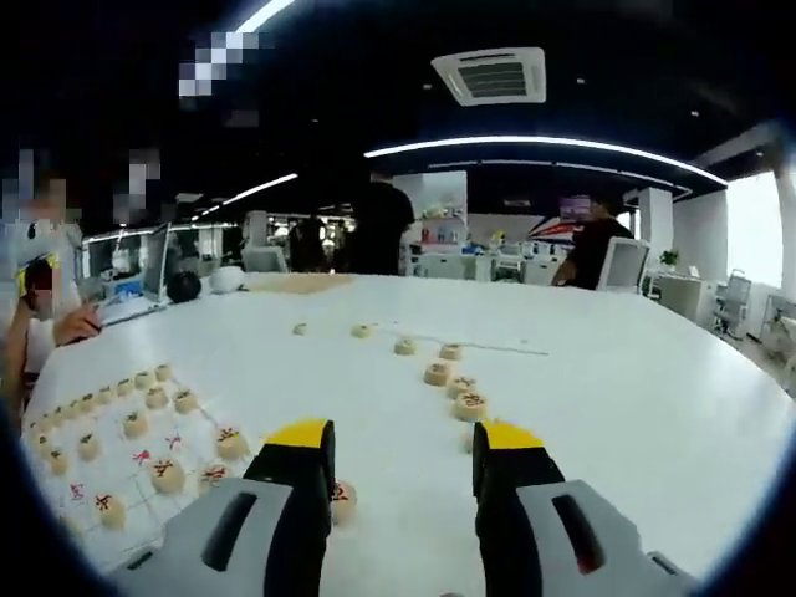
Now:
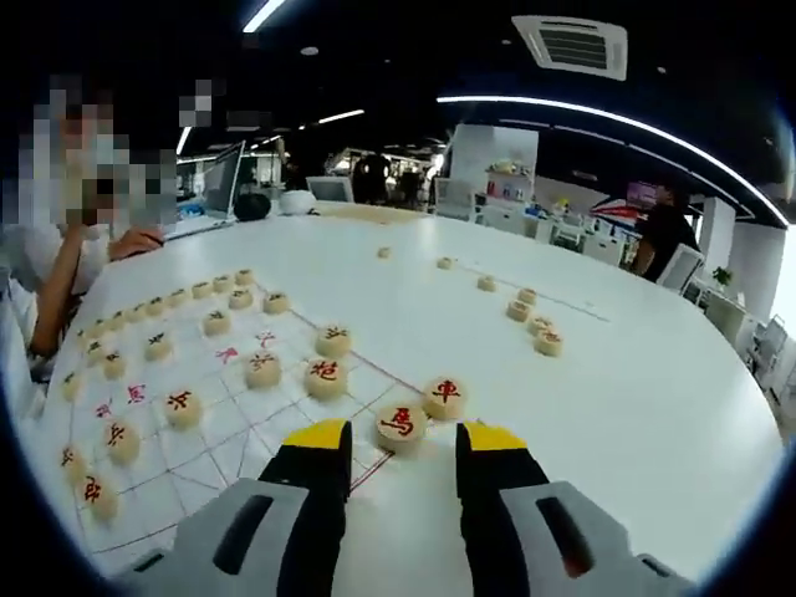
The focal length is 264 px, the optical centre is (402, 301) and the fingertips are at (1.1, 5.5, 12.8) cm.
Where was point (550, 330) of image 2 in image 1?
[472, 390]
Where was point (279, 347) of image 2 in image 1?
[184, 450]
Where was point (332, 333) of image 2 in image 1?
[226, 435]
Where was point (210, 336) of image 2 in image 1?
[129, 437]
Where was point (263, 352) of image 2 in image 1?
[166, 457]
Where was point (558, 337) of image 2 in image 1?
[480, 399]
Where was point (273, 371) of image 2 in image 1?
[174, 476]
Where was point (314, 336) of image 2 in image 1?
[215, 437]
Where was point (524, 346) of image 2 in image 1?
[442, 416]
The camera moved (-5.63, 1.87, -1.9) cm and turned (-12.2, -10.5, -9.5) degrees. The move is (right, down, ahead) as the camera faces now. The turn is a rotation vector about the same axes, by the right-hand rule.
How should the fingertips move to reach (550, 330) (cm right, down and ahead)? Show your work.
In image 1: (472, 390)
Lens distortion: too large to triangulate
Estimated depth ≈ 22.9 cm
Right of the camera ≈ 14.5 cm
Down from the camera ≈ 2.8 cm
Offset = (right, down, depth) - fingertips = (14.5, 2.8, 22.9) - (1.1, 5.5, 12.8) = (13.4, -2.7, 10.1) cm
Between the fingers? no
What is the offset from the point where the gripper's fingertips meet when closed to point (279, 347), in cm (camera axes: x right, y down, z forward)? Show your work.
In image 1: (184, 450)
Lens distortion: too large to triangulate
Estimated depth ≈ 18.9 cm
Right of the camera ≈ -9.7 cm
Down from the camera ≈ 3.6 cm
Offset = (right, down, depth) - fingertips = (-9.7, 3.6, 18.9) - (1.1, 5.5, 12.8) = (-10.8, -1.9, 6.1) cm
Between the fingers? no
